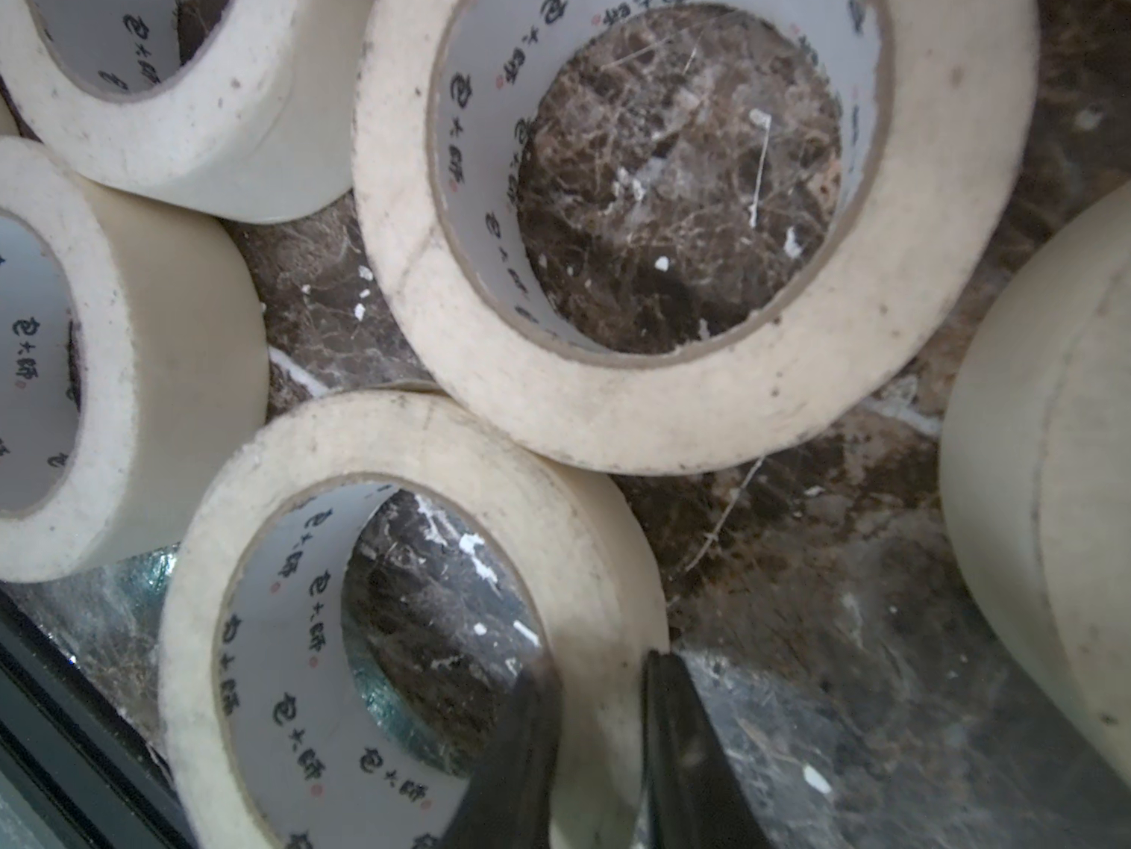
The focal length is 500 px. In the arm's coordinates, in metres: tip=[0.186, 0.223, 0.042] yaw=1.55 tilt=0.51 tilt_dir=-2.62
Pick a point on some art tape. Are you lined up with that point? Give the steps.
Art tape: at (79, 337)
Going straight down, the gripper lands at: (605, 684)
Gap right in the image ≈ -0.142 m
Gap up in the image ≈ 0.063 m
Image right, in the arm's axes = (cos(yaw), sin(yaw)) = (cos(1.55), sin(1.55)) = (0.021, 1.000)
Image up, in the arm's axes = (-sin(yaw), cos(yaw)) = (-1.000, 0.021)
Move = gap right × image right + gap up × image up = -0.142 × (0.021, 1.000) + 0.063 × (-1.000, 0.021) = (-0.066, -0.141) m
Goal = tip + move = (0.186, 0.223) + (-0.066, -0.141) = (0.120, 0.082) m
Length of the move = √((-0.066)² + (-0.141)²) = 0.156 m
Lined up (within 0.02 m)? 0.156 ≥ 0.02, so no
